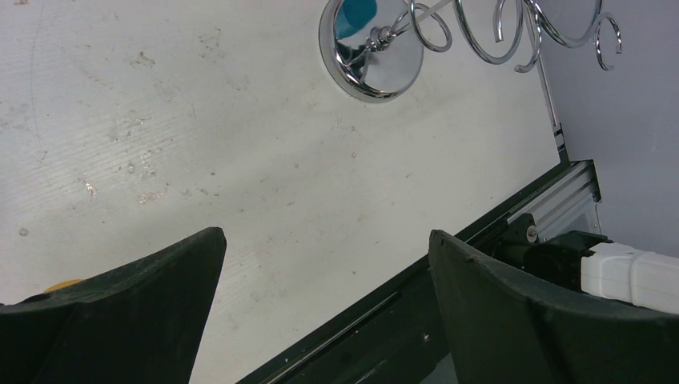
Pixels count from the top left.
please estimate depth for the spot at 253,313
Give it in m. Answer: 0.392 meters
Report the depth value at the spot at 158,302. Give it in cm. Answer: 9.5 centimeters
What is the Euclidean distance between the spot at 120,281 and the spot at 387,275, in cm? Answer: 41.5 centimeters
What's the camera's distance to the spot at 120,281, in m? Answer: 0.087 meters
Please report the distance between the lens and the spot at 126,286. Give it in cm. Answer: 8.3 centimeters
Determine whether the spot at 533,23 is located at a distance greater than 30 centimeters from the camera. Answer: yes
